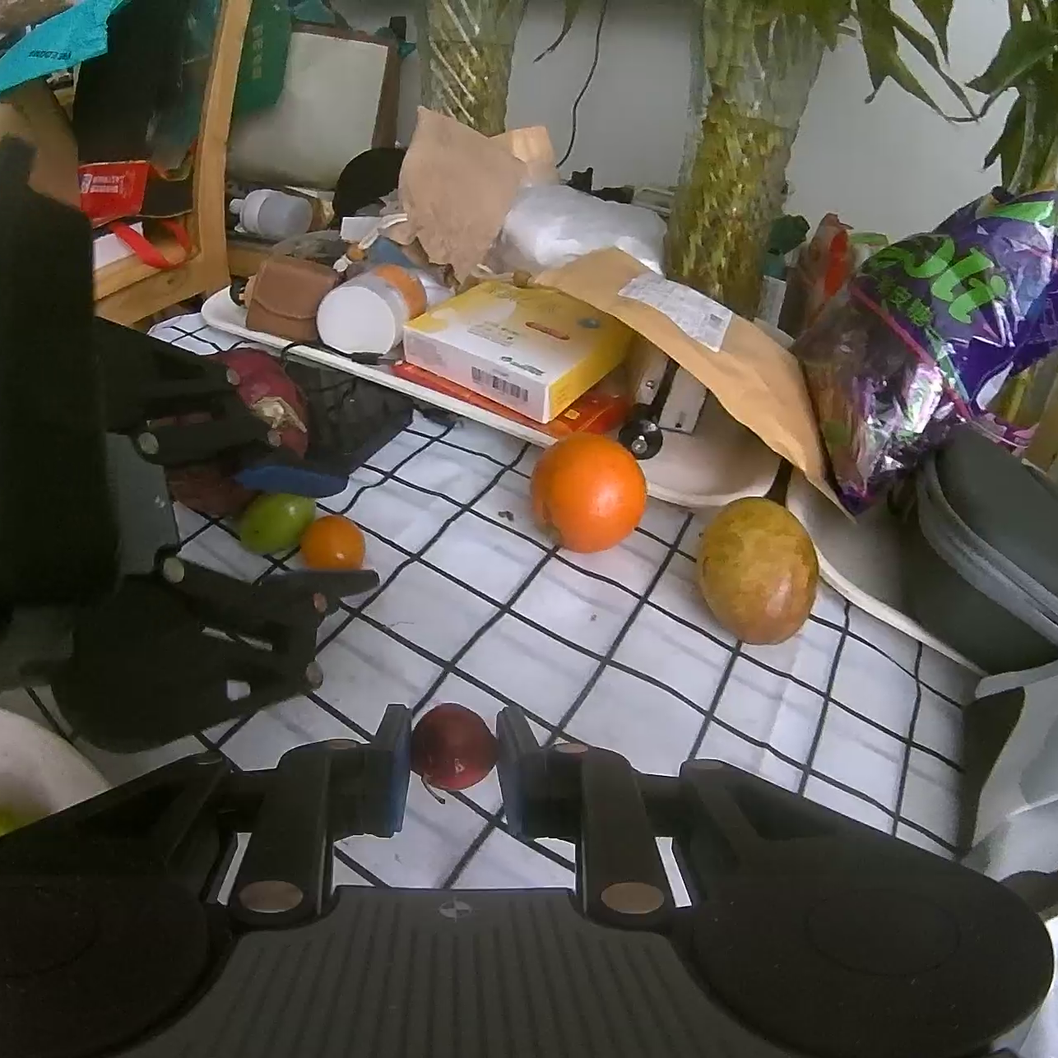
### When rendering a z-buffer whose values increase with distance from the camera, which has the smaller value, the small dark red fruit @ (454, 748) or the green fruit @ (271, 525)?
The small dark red fruit.

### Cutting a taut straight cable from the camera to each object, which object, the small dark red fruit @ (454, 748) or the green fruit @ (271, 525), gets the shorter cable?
The small dark red fruit.

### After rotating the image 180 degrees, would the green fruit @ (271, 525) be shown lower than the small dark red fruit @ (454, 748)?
Yes.

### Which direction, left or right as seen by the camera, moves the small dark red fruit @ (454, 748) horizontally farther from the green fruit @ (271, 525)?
Right.

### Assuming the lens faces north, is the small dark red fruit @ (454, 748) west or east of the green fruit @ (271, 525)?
East.

